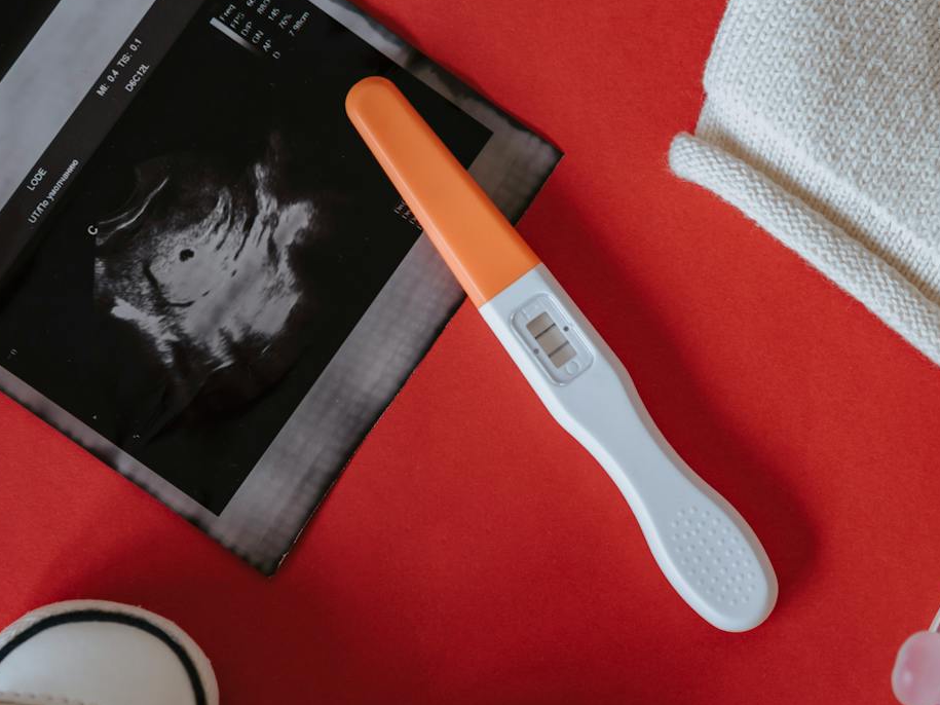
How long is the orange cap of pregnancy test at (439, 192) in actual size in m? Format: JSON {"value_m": 0.052}
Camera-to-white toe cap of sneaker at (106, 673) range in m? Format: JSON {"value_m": 0.302}
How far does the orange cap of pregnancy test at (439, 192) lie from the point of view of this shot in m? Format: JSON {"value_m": 0.309}
